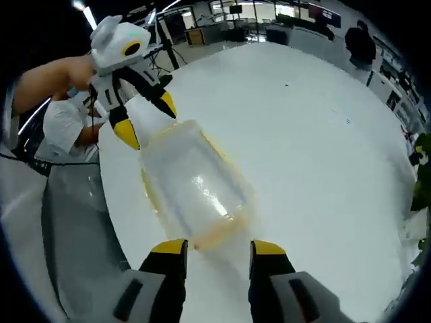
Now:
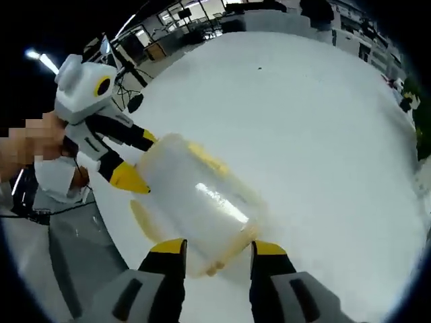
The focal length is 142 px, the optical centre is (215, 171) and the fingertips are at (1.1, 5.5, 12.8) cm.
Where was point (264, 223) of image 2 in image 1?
[252, 216]
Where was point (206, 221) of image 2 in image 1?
[201, 200]
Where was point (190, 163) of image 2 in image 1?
[201, 149]
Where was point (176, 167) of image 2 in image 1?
[187, 148]
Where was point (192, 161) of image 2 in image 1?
[203, 146]
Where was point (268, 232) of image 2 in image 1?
[253, 225]
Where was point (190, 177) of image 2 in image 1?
[197, 160]
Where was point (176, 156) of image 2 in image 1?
[190, 140]
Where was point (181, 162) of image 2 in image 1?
[193, 146]
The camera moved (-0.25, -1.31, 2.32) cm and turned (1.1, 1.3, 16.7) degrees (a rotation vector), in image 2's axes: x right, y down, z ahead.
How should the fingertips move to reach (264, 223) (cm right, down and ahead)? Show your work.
Match in image 1: (252, 216)
Lens distortion: too large to triangulate
Estimated depth ~ 17.9 cm
Right of the camera ~ 6.7 cm
Down from the camera ~ 7.1 cm
From the fingertips = (right, down, depth) - fingertips = (6.7, 7.1, 17.9) - (1.1, 5.5, 12.8) = (5.6, 1.6, 5.1) cm
Between the fingers? no
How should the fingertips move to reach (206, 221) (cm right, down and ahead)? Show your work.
Match in image 1: (201, 200)
Lens distortion: too large to triangulate
Estimated depth ~ 17.1 cm
Right of the camera ~ -1.2 cm
Down from the camera ~ 6.3 cm
From the fingertips = (right, down, depth) - fingertips = (-1.2, 6.3, 17.1) - (1.1, 5.5, 12.8) = (-2.3, 0.8, 4.3) cm
Between the fingers? no
